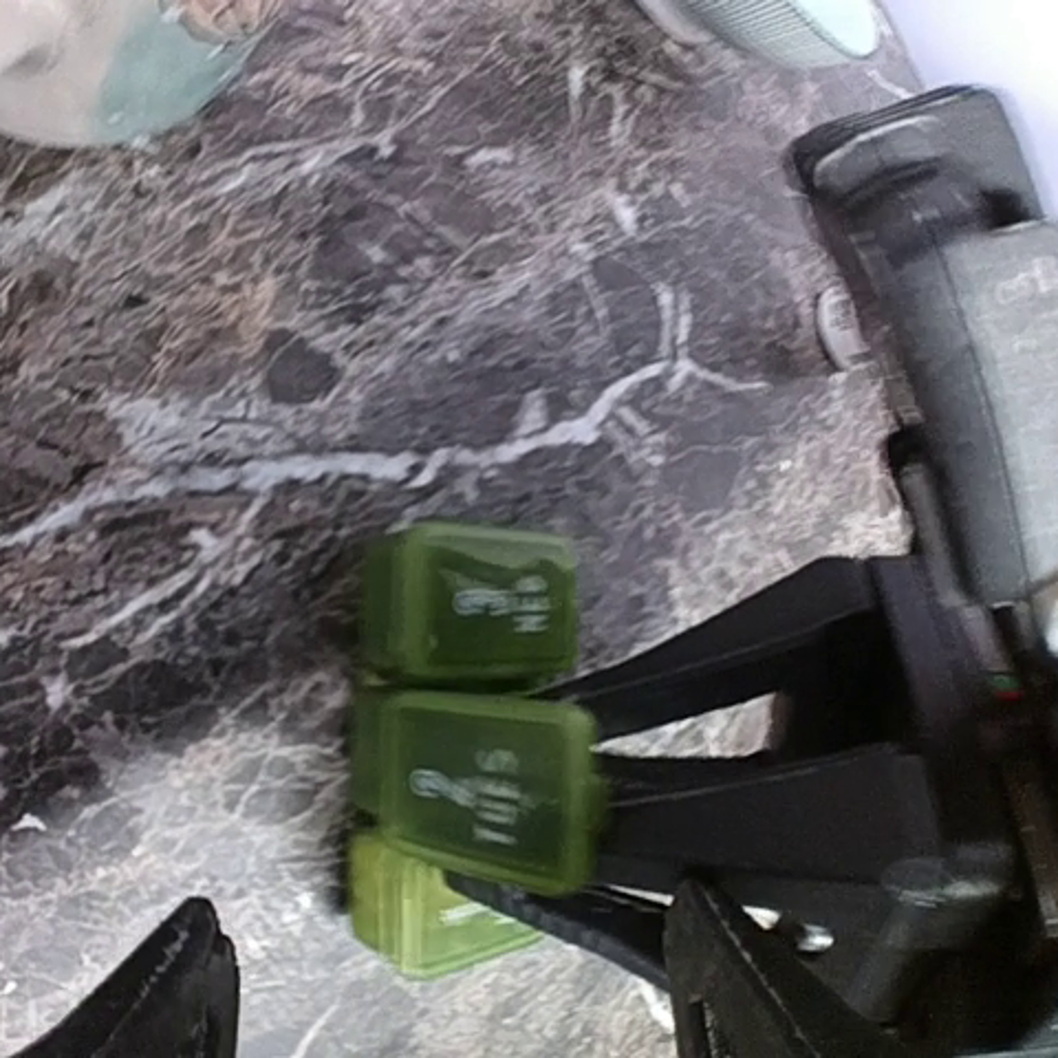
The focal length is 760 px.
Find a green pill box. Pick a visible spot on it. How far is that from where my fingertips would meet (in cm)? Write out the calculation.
Where the fingertips would meet: at (455, 932), depth ≈ 9.2 cm
Green pill box: at (468, 605), depth ≈ 13.6 cm
Ahead = object depth - fingertip depth = 13.6 - 9.2 = 4.4 cm
Right of the fingertips ≈ 0.3 cm
Down from the fingertips ≈ -4.1 cm
Distance = √(ahead² + right² + down²) = √(4.4² + 0.3² + (-4.1)²) = 6.0 cm
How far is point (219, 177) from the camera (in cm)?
14.1
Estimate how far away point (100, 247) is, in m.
0.128
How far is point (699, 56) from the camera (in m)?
0.232
